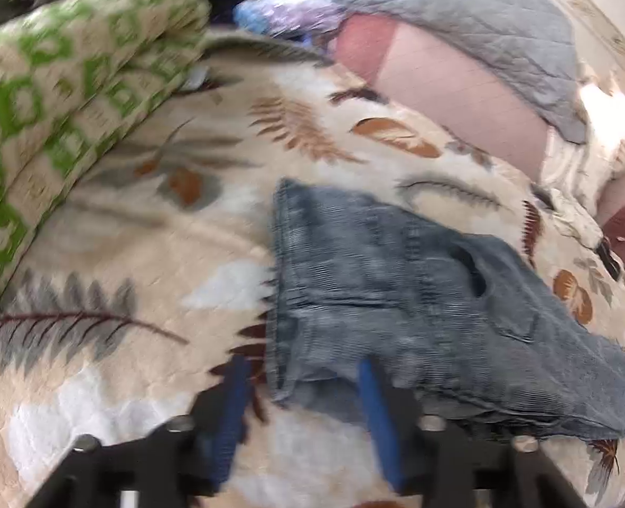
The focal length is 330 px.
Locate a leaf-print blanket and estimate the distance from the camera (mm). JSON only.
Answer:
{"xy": [134, 254], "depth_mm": 203}

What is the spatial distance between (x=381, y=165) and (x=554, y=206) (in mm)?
476

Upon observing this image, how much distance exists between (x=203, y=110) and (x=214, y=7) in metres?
0.384

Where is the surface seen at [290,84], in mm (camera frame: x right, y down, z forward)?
(-32, -270, 466)

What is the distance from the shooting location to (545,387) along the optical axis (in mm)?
174

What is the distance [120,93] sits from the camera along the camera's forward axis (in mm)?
253

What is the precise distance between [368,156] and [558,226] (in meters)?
0.474

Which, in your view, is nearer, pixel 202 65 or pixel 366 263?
pixel 366 263

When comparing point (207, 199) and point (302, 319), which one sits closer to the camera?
point (302, 319)

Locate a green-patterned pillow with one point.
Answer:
(2, 154)

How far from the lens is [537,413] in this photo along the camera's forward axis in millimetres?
165

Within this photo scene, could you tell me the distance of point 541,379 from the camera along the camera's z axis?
7.21 inches

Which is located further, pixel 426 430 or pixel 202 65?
pixel 202 65

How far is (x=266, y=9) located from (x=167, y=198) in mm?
503

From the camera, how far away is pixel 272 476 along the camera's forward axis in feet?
0.488

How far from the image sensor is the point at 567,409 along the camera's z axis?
0.545ft

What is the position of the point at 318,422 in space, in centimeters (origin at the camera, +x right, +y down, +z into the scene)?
(0.4, 10.1, 17.7)

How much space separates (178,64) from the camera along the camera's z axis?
334mm

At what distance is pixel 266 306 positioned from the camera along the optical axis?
215 mm
